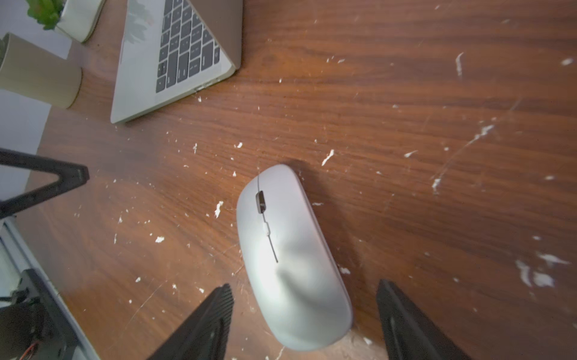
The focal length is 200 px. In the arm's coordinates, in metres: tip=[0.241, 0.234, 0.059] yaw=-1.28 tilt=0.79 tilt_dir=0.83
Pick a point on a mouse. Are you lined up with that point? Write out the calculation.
Mouse: pixel (299, 290)
Where the gripper would land, going straight down: (314, 285)
Gap right in the image ≈ -0.008 m
Gap up in the image ≈ -0.003 m
Image right, in the arm's axes = (cos(yaw), sin(yaw)) = (cos(-1.28), sin(-1.28)) = (0.287, -0.958)
Image up, in the arm's axes = (-sin(yaw), cos(yaw)) = (0.958, 0.287)
Move = gap right × image right + gap up × image up = -0.008 × (0.287, -0.958) + (-0.003) × (0.958, 0.287) = (-0.005, 0.007) m
Goal = tip + move = (0.241, 0.234) + (-0.005, 0.007) = (0.236, 0.241) m
Distance to move = √((-0.005)² + 0.007²) = 0.009 m
Lined up (within 0.02 m)? 0.009 < 0.02, so yes
